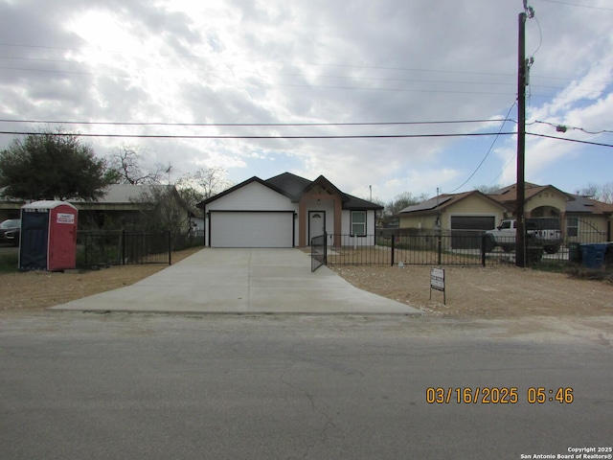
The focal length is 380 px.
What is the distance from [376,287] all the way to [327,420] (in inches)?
296

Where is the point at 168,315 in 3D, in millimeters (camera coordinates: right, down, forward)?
(-2593, 1606, 7117)

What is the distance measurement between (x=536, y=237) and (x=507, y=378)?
63.3 ft

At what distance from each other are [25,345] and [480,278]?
11946mm

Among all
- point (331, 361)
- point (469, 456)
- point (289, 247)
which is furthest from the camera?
point (289, 247)

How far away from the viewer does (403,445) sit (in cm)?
286

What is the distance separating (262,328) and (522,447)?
4.14 meters

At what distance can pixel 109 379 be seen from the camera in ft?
13.3

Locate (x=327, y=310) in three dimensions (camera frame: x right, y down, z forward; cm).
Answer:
(41, 160, 761)

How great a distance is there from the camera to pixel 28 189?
1582 cm

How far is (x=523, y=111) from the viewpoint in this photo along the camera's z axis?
14641 millimetres

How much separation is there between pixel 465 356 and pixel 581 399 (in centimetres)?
134

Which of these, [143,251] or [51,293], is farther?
[143,251]

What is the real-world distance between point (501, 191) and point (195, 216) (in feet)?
110

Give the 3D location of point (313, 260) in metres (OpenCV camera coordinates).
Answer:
(0.29, 1.22, 15.35)

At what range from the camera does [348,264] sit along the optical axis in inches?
593

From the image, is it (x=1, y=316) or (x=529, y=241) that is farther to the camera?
(x=529, y=241)

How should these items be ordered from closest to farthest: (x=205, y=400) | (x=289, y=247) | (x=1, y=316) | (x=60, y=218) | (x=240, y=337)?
(x=205, y=400), (x=240, y=337), (x=1, y=316), (x=60, y=218), (x=289, y=247)

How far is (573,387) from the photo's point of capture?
397cm

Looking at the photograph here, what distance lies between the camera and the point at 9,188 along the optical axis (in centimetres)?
1633

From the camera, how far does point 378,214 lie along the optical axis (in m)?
79.6

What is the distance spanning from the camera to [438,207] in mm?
32031

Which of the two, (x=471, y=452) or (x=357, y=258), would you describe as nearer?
(x=471, y=452)
